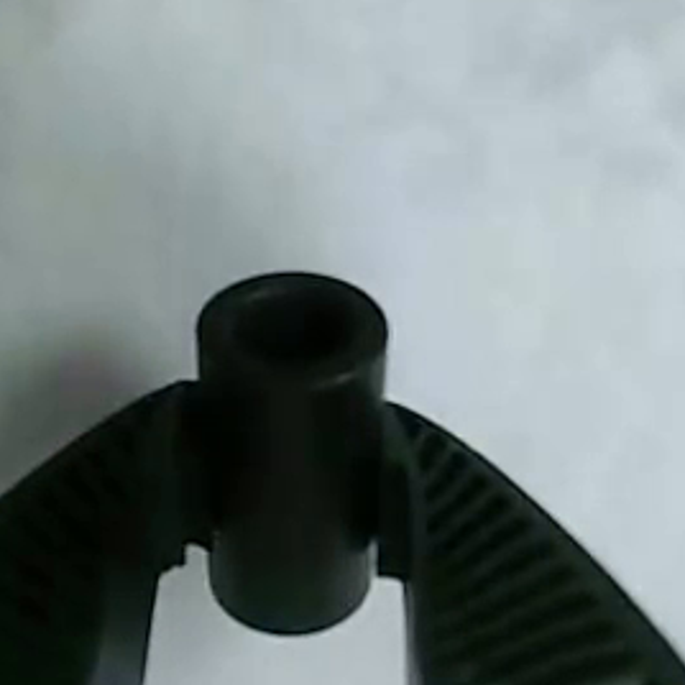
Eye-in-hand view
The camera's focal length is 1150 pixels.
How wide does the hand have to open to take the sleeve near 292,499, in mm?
19 millimetres

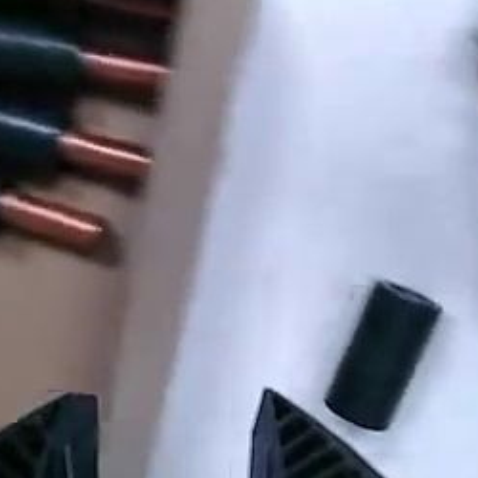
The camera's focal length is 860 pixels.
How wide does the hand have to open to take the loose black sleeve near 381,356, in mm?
17 millimetres

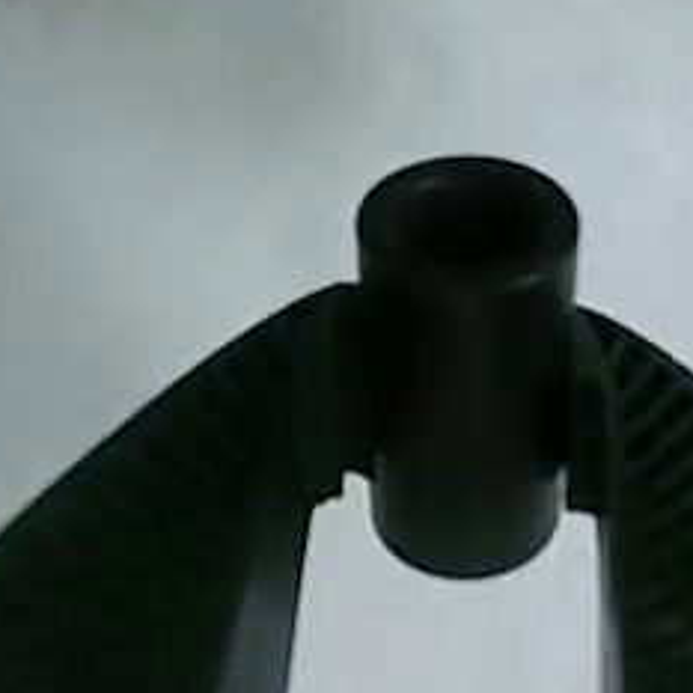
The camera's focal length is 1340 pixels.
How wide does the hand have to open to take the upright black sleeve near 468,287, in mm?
21 millimetres

